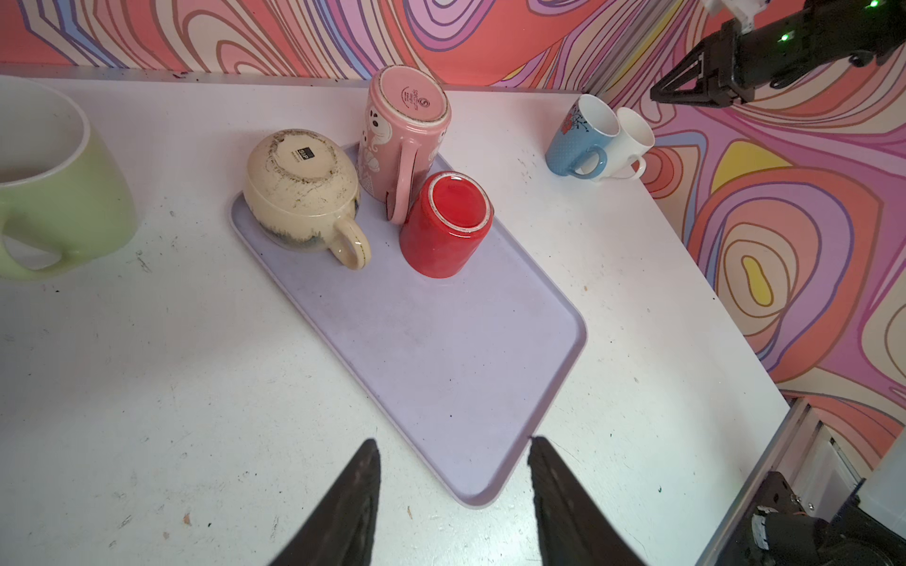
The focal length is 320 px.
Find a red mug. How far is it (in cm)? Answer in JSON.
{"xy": [445, 230], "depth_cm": 31.3}
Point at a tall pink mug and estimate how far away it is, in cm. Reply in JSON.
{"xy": [407, 111], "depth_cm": 31.0}
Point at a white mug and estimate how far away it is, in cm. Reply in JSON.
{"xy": [633, 140], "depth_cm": 50.7}
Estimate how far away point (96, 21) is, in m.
0.321
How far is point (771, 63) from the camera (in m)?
0.350
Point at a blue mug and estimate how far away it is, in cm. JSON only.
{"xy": [590, 126], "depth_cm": 47.0}
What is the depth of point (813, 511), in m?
0.470
